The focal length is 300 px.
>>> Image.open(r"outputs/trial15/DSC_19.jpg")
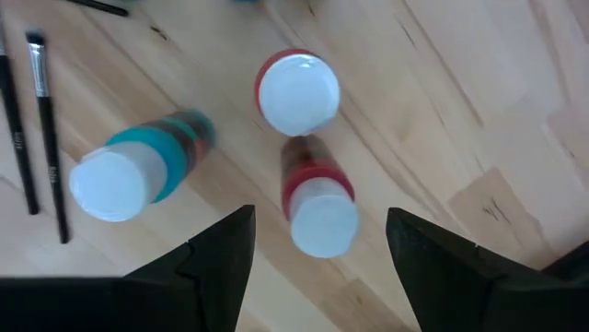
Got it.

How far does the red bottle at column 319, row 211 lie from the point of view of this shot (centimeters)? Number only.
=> 11.1
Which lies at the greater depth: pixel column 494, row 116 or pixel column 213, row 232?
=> pixel column 494, row 116
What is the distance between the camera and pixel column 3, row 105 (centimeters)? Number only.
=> 18.7
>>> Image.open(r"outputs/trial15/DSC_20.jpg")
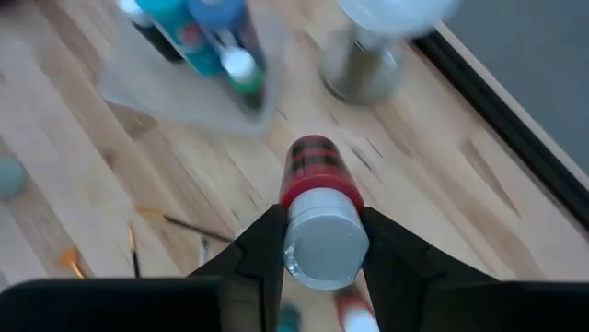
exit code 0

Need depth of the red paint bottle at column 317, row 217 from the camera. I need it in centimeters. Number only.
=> 8.5
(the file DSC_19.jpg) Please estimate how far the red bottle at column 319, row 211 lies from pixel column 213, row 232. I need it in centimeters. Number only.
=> 4.3
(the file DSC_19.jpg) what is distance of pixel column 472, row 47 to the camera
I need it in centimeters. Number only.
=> 19.1
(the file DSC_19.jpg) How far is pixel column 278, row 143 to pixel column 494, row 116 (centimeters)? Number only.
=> 15.1
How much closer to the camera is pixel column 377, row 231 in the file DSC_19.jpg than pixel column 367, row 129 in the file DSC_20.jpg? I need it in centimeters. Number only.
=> 13.9
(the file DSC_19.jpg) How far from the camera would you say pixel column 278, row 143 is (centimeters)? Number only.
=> 20.4
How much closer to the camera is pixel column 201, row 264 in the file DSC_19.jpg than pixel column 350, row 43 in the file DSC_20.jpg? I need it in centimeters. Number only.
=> 25.9
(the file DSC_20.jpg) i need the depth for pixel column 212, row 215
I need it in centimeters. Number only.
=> 36.2
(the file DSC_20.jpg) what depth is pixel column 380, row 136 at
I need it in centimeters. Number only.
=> 36.4
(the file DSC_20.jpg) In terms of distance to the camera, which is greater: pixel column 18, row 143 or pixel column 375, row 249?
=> pixel column 18, row 143
